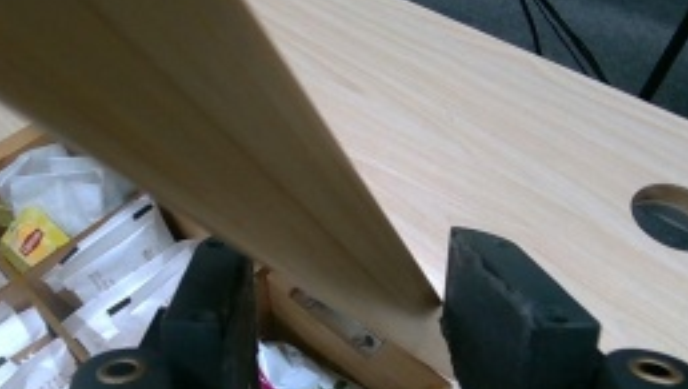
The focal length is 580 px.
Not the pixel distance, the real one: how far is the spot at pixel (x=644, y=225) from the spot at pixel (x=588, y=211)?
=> 0.032m.
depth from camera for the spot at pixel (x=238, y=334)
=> 0.077m.
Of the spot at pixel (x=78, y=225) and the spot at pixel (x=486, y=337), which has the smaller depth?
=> The spot at pixel (x=486, y=337).
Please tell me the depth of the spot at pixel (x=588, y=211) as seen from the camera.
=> 0.342m.
